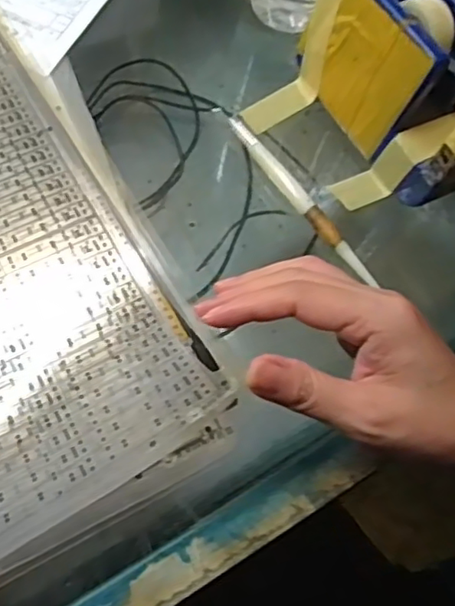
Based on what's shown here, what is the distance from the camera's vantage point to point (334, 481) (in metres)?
0.315

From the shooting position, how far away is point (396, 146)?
36.8cm

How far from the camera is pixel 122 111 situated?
0.577 metres

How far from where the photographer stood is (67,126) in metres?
0.357

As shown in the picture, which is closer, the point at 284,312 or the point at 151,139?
the point at 284,312

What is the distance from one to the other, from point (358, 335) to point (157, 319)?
3.86 inches

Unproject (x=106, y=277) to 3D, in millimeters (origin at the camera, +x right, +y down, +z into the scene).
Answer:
(-66, -14, 321)

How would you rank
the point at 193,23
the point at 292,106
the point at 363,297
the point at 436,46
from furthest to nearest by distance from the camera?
1. the point at 193,23
2. the point at 292,106
3. the point at 436,46
4. the point at 363,297

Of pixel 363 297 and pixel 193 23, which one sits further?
pixel 193 23

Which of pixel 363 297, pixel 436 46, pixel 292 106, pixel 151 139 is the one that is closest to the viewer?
pixel 363 297

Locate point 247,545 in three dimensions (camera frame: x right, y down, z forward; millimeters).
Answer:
(7, 113, 293)

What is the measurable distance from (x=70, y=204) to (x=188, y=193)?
0.794 feet

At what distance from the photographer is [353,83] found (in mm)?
374

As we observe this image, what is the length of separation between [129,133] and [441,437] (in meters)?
0.413

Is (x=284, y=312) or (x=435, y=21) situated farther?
(x=435, y=21)

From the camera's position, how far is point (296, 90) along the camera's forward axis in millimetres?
408

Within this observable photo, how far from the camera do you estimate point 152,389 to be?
0.921 ft

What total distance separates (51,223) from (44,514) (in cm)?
15.7

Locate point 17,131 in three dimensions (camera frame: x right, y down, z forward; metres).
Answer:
(-0.127, -0.104, 0.348)

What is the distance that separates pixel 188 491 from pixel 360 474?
0.548 ft

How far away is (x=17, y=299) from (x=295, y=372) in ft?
0.479

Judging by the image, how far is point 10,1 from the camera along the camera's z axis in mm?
393

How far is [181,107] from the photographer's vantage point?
58.0 cm
